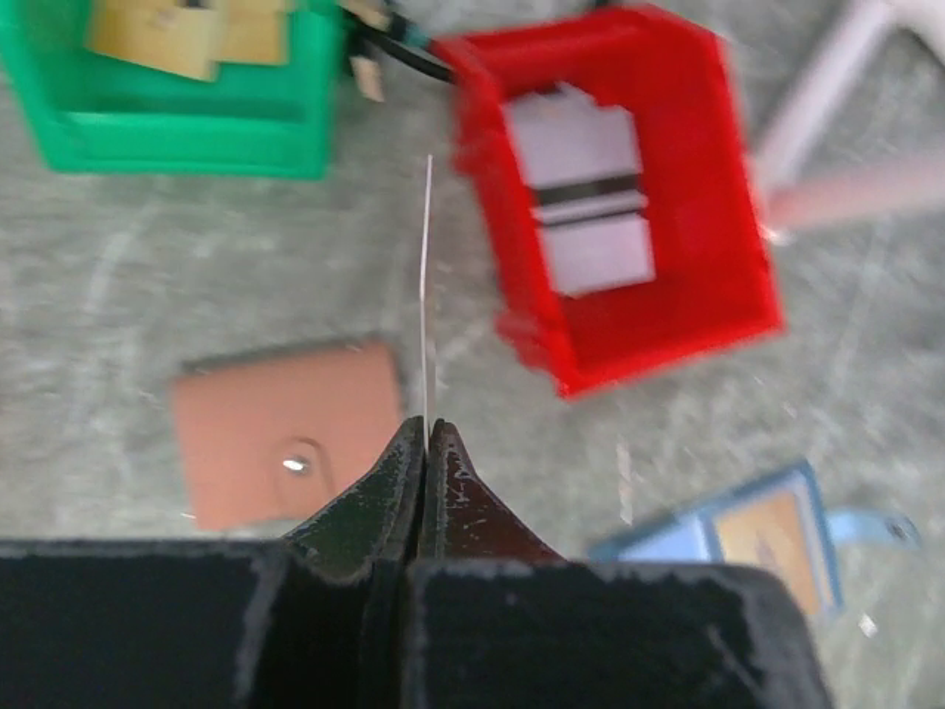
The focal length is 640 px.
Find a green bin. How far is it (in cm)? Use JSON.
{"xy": [123, 117], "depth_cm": 26.7}
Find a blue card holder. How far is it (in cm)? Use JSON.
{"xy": [767, 528], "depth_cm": 38.3}
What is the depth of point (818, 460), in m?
0.41
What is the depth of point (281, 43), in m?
0.31
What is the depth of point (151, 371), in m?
0.32
